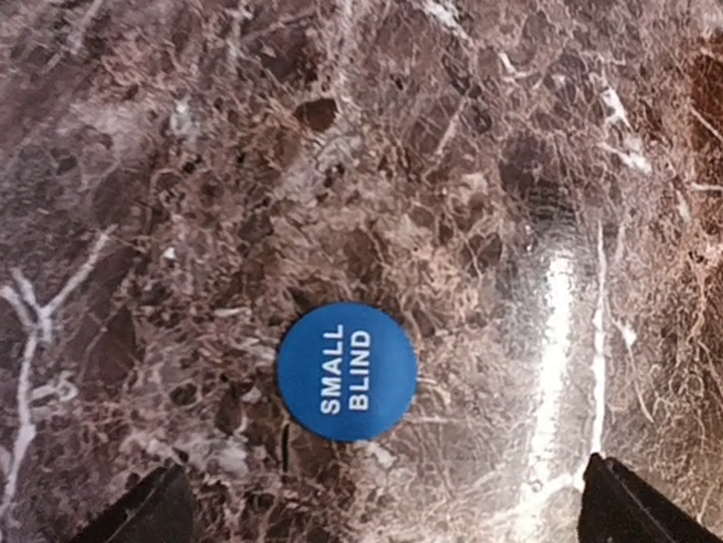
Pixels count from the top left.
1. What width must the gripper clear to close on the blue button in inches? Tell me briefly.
The blue button measures 1.9 inches across.
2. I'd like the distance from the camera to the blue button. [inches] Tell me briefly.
From the lens, the blue button is about 6.9 inches away.
